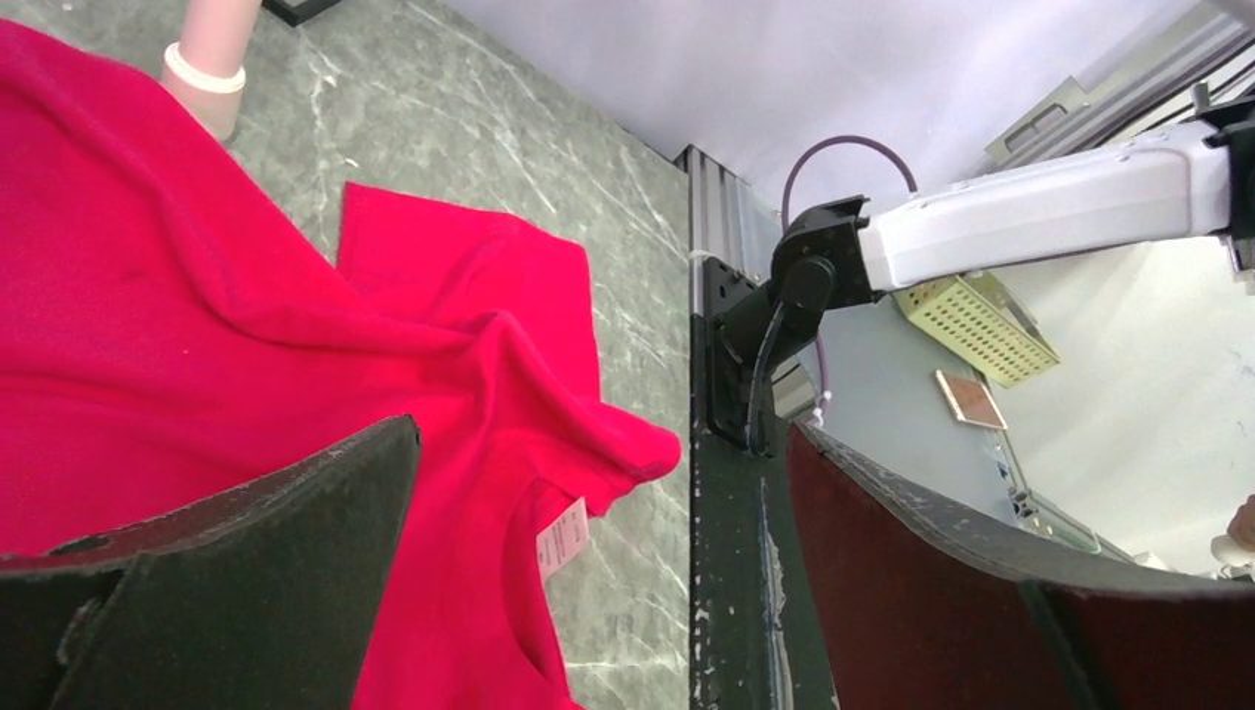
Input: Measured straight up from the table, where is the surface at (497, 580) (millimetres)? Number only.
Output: 16
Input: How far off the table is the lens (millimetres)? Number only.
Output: 293
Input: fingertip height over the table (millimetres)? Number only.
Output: 187
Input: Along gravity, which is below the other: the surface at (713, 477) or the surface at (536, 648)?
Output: surface at (713, 477)
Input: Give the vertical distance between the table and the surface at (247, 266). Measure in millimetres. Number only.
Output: 16
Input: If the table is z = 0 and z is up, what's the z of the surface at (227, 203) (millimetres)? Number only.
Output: 26
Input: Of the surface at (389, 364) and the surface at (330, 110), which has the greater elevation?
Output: surface at (389, 364)
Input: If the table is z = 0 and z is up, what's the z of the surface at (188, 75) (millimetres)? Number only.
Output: 50
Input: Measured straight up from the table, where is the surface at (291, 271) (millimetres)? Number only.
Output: 18
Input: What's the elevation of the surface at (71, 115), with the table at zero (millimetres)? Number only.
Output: 38
